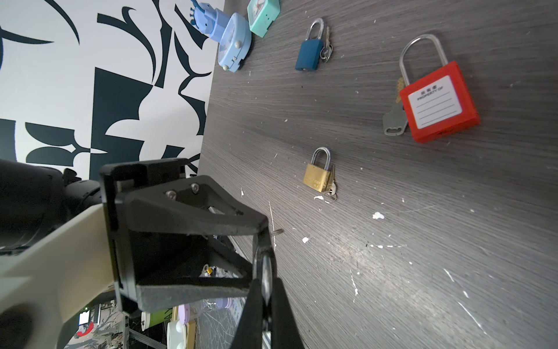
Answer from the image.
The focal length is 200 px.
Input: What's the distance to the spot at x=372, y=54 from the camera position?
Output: Maybe 21.5 cm.
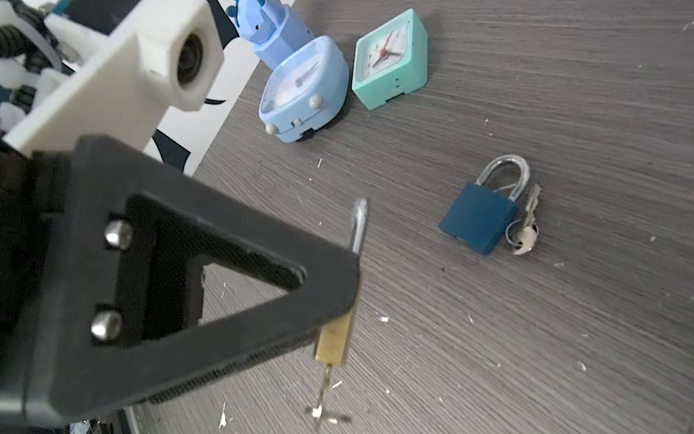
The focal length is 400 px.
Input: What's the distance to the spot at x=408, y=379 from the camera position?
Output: Maybe 26.1 cm.
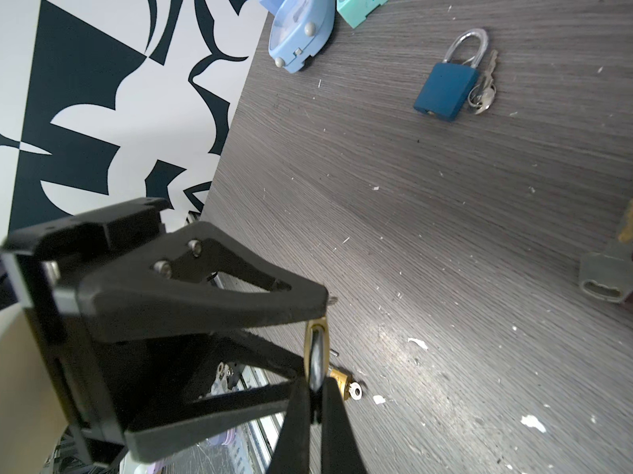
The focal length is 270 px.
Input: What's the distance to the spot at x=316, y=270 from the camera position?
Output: Maybe 30.4 cm.
